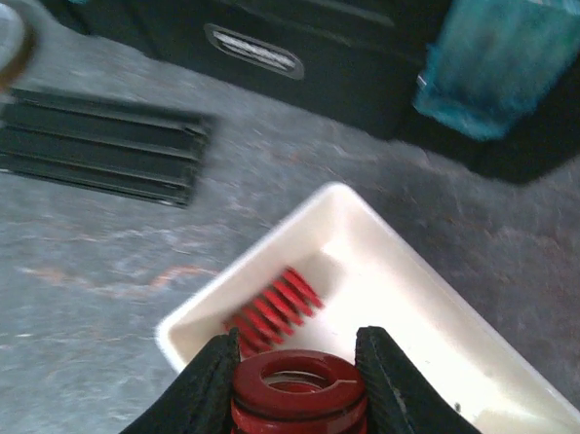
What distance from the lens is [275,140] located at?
277mm

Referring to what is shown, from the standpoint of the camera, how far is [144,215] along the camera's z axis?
10.27 inches

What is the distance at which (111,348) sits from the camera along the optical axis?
0.761 feet

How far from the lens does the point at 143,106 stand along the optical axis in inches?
11.45

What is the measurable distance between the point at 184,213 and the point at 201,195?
0.017 metres

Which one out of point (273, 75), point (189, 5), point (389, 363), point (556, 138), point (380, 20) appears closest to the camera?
point (389, 363)

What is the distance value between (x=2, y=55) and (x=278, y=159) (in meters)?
0.248

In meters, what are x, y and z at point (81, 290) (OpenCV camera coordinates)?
(-0.135, 0.048, 0.245)

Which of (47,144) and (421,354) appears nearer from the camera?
(421,354)

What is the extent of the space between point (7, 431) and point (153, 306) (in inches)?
4.15

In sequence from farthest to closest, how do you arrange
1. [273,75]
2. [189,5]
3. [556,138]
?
[273,75] → [189,5] → [556,138]

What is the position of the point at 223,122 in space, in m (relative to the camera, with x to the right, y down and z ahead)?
(-0.049, -0.069, 0.284)

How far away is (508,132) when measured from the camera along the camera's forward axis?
198 mm

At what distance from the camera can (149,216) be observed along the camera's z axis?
0.261 metres

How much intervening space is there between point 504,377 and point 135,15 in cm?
29.7

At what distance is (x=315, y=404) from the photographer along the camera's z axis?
0.074 m

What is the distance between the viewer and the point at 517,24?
14.1cm

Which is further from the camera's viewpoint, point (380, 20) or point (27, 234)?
point (27, 234)

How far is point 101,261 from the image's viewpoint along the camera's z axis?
9.89 inches

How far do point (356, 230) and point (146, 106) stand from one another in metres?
0.189

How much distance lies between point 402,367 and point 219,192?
21.1cm

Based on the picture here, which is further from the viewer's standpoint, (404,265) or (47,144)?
(47,144)

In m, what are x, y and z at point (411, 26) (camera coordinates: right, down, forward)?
(0.050, -0.079, 0.161)
